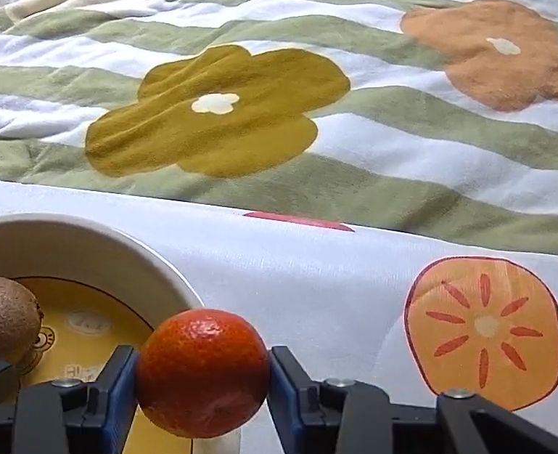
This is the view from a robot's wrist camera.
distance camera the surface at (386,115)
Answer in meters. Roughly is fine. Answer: About 0.57 m
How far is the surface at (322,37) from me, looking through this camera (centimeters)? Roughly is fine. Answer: About 66 cm
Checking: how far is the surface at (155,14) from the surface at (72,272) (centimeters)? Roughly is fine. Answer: About 62 cm
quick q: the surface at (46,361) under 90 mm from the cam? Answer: Nope
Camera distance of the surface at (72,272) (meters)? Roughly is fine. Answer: About 0.23 m
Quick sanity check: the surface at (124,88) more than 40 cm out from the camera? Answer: Yep
